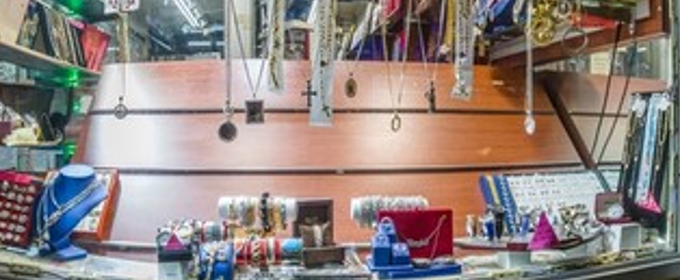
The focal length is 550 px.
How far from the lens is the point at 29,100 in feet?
8.69

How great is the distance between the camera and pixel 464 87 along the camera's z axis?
237 cm

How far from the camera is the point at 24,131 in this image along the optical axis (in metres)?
2.28

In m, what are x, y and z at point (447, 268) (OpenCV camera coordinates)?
(0.30, 0.40, 1.87)

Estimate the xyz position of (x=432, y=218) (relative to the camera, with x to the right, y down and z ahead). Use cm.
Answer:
(27, 26, 197)

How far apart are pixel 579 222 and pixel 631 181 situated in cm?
26

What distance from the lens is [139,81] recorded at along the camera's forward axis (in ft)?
7.57

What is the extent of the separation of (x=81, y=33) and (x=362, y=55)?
5.24 feet

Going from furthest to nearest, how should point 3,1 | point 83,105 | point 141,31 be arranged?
point 141,31 → point 83,105 → point 3,1

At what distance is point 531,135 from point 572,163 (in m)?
0.28

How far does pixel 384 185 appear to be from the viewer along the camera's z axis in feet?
8.09

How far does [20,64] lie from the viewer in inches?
100

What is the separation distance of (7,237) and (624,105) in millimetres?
2858

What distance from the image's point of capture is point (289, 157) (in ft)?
7.60

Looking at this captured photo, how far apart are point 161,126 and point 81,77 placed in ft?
3.52

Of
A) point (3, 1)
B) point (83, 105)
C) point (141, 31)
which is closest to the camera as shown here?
point (3, 1)

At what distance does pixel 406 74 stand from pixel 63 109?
189 cm

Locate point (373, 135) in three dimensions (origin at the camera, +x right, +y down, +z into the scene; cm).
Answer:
(11, -2, 251)

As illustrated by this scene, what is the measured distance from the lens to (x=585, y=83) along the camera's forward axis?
3.20m

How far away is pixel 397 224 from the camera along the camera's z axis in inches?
76.4

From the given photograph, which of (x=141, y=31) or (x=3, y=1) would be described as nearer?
(x=3, y=1)

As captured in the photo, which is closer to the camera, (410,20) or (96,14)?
(410,20)
